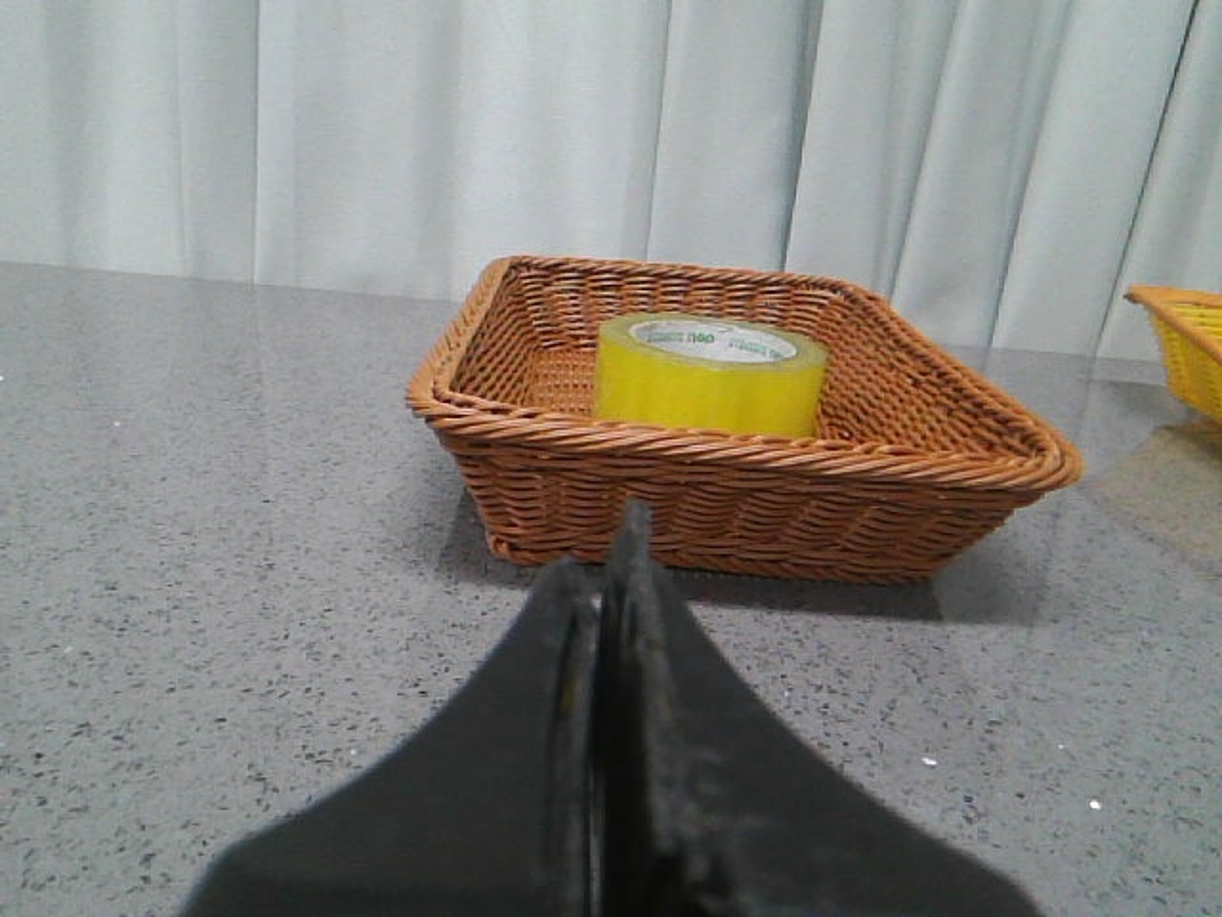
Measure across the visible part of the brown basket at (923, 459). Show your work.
Actual span ≈ 23.7 cm
Opposite edges: (412, 403), (1062, 439)
Span in the image = sqrt((1062 - 412)^2 + (439 - 403)^2) = 651 px
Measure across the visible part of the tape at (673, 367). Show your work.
Actual span ≈ 10.5 cm
Opposite edges: (596, 362), (822, 384)
Span in the image = sqrt((822 - 596)^2 + (384 - 362)^2) = 227 px
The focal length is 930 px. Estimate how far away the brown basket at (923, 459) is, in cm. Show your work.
Depth = focal length * actual span / span in the image = 930 * 23.7 / 651 = 33.9 cm
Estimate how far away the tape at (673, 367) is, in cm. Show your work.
Depth = focal length * actual span / span in the image = 930 * 10.5 / 227 = 43.0 cm
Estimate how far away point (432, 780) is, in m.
0.07
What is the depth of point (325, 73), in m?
0.72
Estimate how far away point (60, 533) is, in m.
0.35
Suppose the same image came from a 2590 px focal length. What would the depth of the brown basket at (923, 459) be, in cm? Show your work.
Depth = focal length * actual span / span in the image = 2590 * 23.7 / 651 = 94.3 cm
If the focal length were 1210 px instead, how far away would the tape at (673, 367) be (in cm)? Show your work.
Depth = focal length * actual span / span in the image = 1210 * 10.5 / 227 = 56.0 cm
